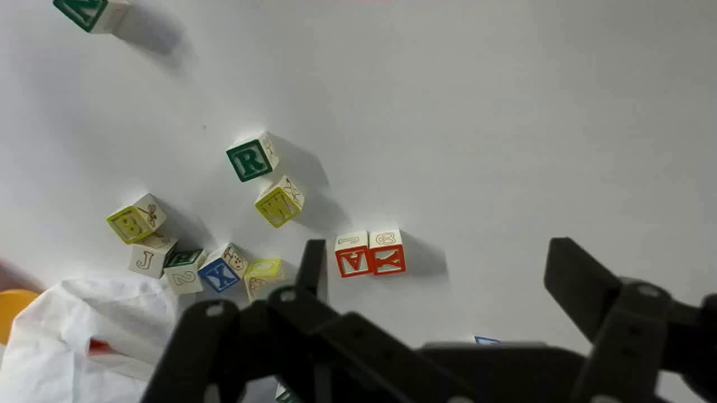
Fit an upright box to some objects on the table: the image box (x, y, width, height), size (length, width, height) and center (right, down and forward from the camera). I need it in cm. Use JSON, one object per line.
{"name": "alphabet block", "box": [226, 132, 54, 50], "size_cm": [3.4, 3.3, 2.9], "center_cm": [-8.9, -4.1, 35.5]}
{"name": "alphabet block", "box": [255, 175, 50, 53], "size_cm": [3.3, 3.2, 2.9], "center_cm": [-7.0, -0.2, 37.2]}
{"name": "alphabet block", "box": [107, 194, 60, 50], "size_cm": [3.3, 3.0, 3.4], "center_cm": [-19.9, 1.4, 37.7]}
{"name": "alphabet block", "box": [129, 232, 49, 47], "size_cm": [3.2, 3.1, 3.4], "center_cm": [-19.2, 4.8, 39.2]}
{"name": "alphabet block", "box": [369, 229, 37, 46], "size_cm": [3.4, 3.1, 2.6], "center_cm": [2.7, 4.8, 39.7]}

